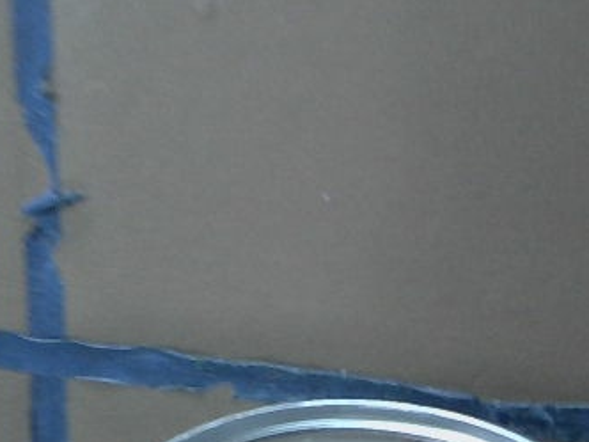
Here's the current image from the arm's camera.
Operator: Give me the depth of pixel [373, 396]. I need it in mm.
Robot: 207
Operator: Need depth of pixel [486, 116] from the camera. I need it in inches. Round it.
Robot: 8
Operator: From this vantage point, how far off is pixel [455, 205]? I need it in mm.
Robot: 200
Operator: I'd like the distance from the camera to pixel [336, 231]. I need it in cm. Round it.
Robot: 21
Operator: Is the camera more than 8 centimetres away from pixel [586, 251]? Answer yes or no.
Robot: yes
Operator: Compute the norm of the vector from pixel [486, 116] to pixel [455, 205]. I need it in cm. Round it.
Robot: 2
